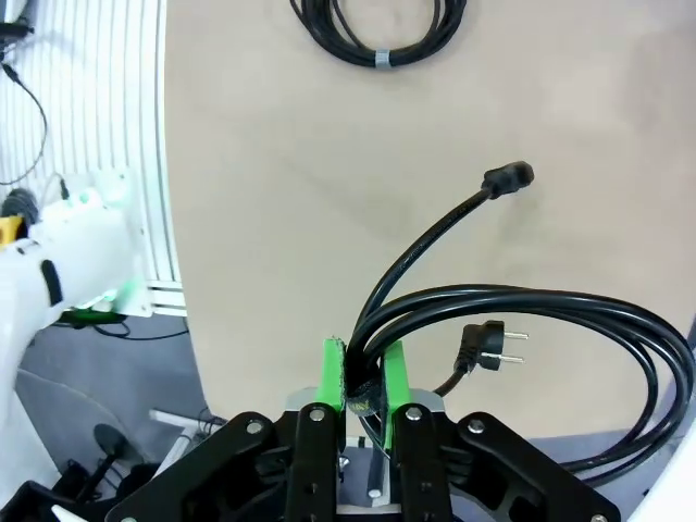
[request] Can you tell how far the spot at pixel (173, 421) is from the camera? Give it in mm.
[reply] It's 1744 mm away.
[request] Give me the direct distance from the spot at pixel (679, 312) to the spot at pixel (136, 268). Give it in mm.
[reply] I'd say 739 mm.
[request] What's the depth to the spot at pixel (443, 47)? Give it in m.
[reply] It's about 0.285 m away.
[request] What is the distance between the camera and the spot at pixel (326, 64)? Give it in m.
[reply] 0.303 m, roughly.
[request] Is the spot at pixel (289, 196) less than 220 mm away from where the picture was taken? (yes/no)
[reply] no
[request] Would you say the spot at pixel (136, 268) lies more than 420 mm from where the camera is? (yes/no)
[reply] yes
